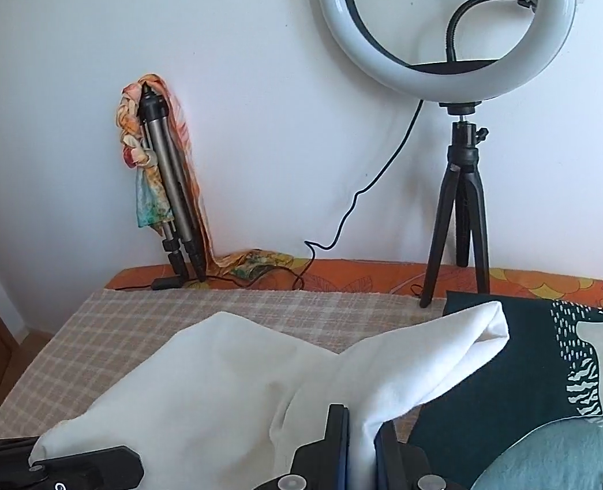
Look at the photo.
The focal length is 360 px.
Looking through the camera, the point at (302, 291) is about 0.46 meters away.
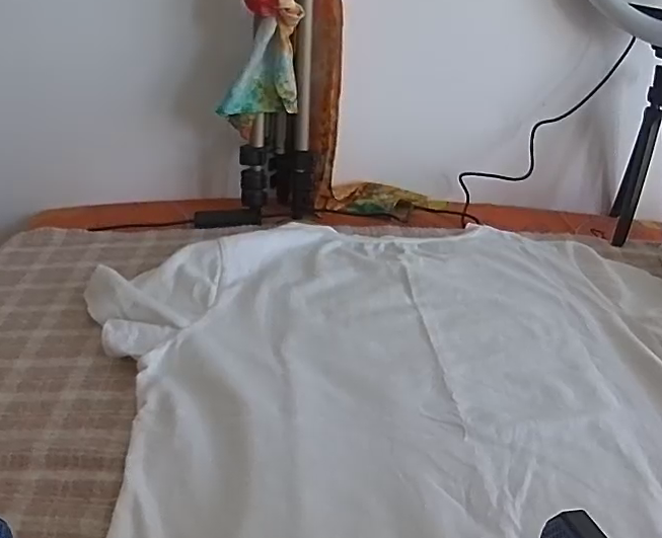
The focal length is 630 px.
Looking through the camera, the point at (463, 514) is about 0.31 meters away.
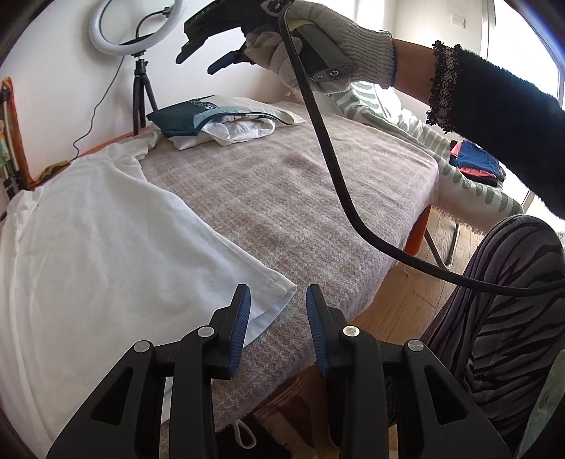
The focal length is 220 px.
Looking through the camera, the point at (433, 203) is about 0.50 meters away.
